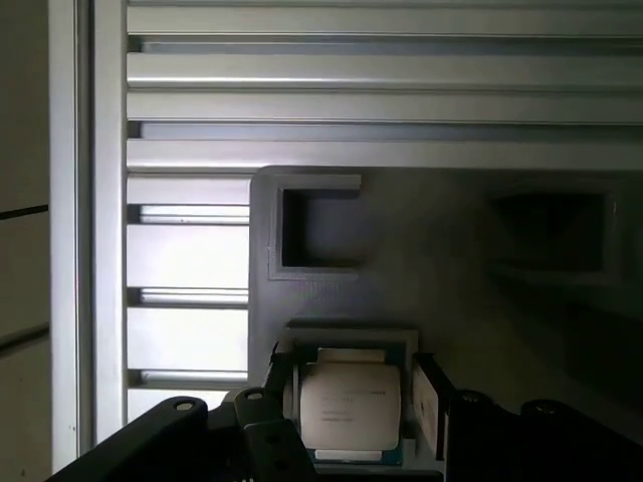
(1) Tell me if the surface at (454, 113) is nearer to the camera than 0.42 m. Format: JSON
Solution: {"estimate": true}
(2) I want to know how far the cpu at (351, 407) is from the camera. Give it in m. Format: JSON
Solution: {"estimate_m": 0.167}
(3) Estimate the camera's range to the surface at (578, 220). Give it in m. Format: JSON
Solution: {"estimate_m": 0.156}
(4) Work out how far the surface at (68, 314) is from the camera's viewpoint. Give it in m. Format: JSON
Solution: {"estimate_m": 0.188}
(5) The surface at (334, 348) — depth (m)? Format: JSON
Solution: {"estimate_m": 0.172}
